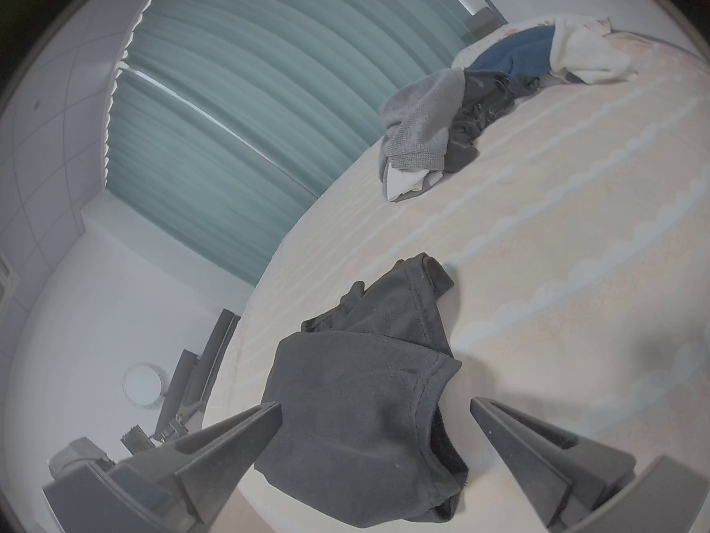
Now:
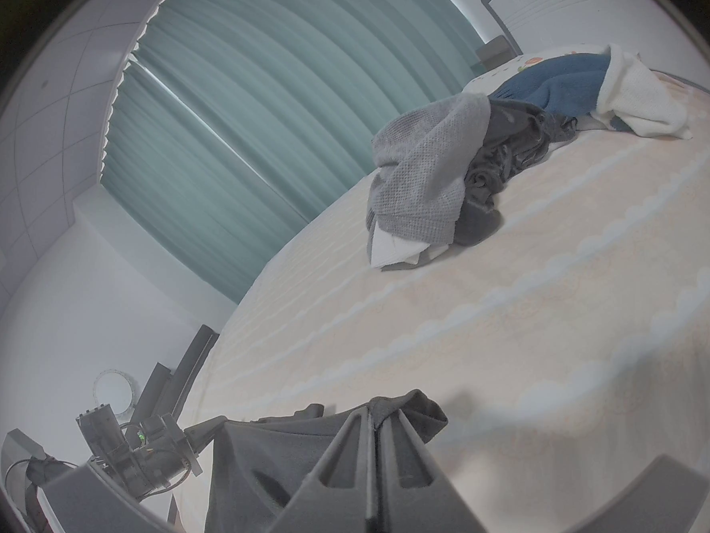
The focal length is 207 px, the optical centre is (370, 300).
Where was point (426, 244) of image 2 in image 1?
[426, 170]
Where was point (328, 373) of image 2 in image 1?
[363, 271]
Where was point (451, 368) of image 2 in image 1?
[448, 232]
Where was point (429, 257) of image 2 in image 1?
[430, 184]
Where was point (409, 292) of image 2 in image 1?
[417, 207]
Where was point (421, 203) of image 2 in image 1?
[419, 144]
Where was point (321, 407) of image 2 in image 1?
[362, 284]
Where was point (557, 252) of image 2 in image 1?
[511, 161]
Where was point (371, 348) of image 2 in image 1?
[394, 244]
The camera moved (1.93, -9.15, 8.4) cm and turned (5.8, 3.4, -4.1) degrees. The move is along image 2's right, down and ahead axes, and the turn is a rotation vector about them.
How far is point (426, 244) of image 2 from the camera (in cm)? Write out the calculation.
Match in image 1: (426, 170)
Lens distortion: too large to triangulate
Depth ≈ 18.5 cm
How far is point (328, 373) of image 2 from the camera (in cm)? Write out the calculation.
Match in image 1: (363, 271)
Lens distortion: small
With the camera's turn undone = (363, 271) rotated by (-5.8, -3.4, 4.1) degrees = (352, 291)
Disparity in y = 291 − 373 = -82 px
Pixels from centre = 291 − 300 = -9 px
Depth = (focal length × move down − pixels from centre × move ahead) ÷ disparity = (207 × (-9.15) − (-9) × 8.4) ÷ (-82) = (-1894.05 − (-75.6)) ÷ (-82) = -1818.45 ÷ (-82) = 22.2 cm
